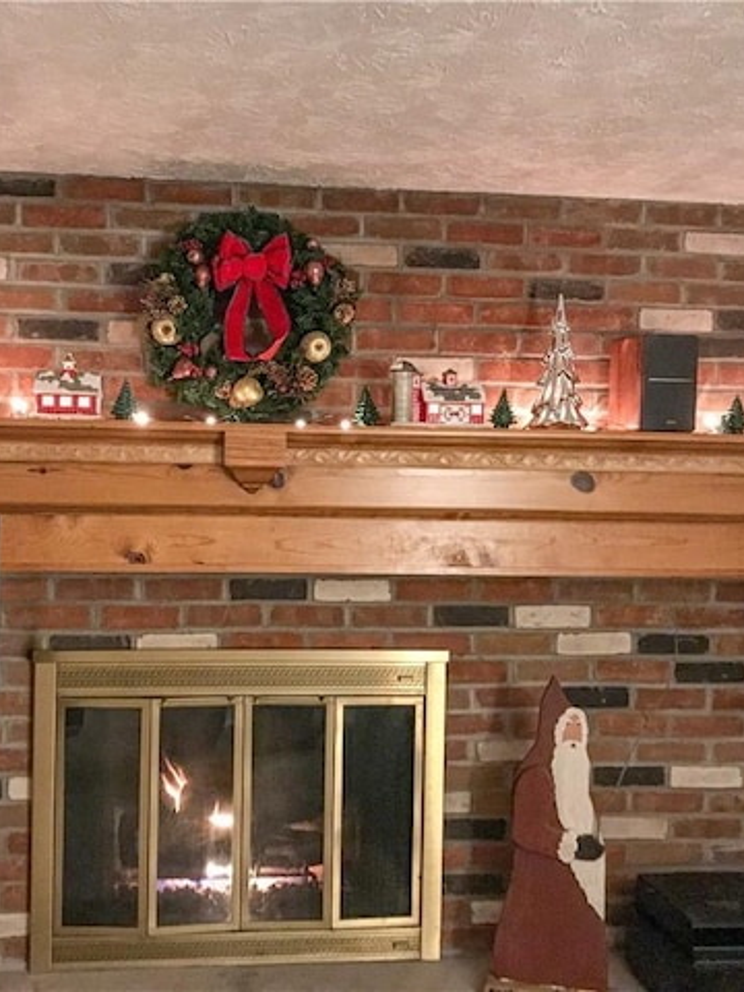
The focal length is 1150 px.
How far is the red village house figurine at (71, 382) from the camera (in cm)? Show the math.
Edge pixels: (32, 386), (103, 385)
Physical span ≈ 15.5 cm
Span in pixels = sqrt((103 - 32)^2 + (386 - 385)^2) = 71 px
Distance = focal length * physical span / span in pixels = 1150 * 15.5 / 71 = 251.1 cm
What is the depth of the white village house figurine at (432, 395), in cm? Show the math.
Edge pixels: (391, 392), (484, 392)
Physical span ≈ 21.1 cm
Span in pixels = 484 - 391 = 93 px
Distance = focal length * physical span / span in pixels = 1150 * 21.1 / 93 = 260.9 cm
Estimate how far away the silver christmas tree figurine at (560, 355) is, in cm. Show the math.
Edge pixels: (562, 293), (558, 428)
Physical span ≈ 30.5 cm
Span in pixels = sqrt((562 - 558)^2 + (428 - 293)^2) = 135 px
Distance = focal length * physical span / span in pixels = 1150 * 30.5 / 135 = 259.8 cm
